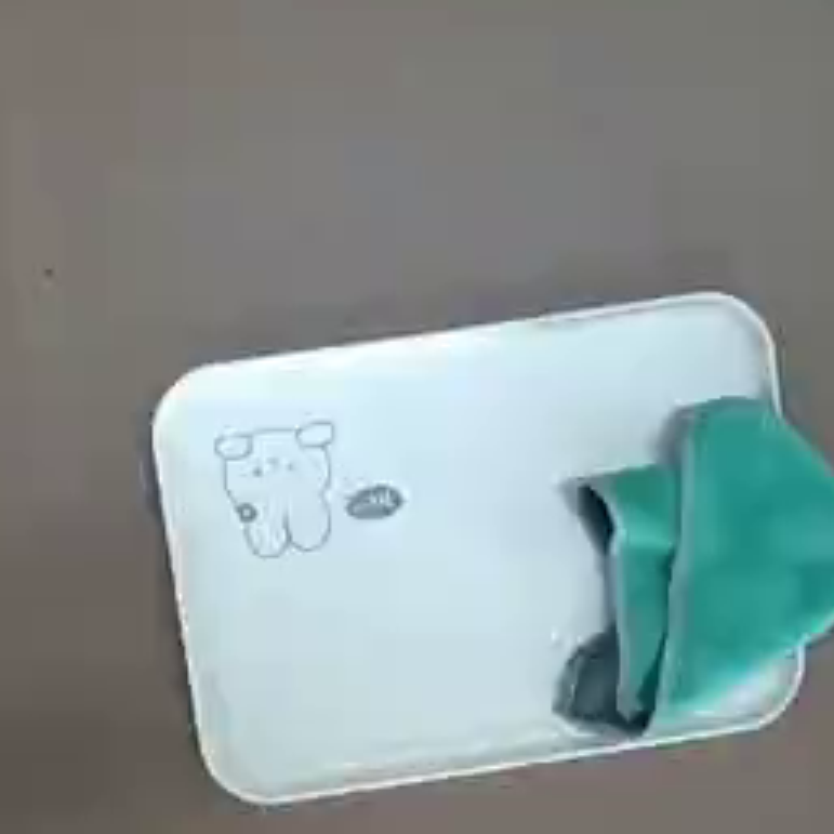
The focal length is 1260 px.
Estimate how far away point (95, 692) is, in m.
0.630
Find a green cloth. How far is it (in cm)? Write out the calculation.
Position in the image: (741, 543)
Edge pixels: (617, 473), (758, 667)
Size in the image = sqrt((758 - 617)**2 + (667 - 473)**2) = 240 px
True size ~ 11.3 cm
Distance from the camera = focal length * true size / size in the image = 1260 * 11.3 / 240 = 59.3 cm
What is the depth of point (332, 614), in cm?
62.9
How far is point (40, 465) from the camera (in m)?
0.617
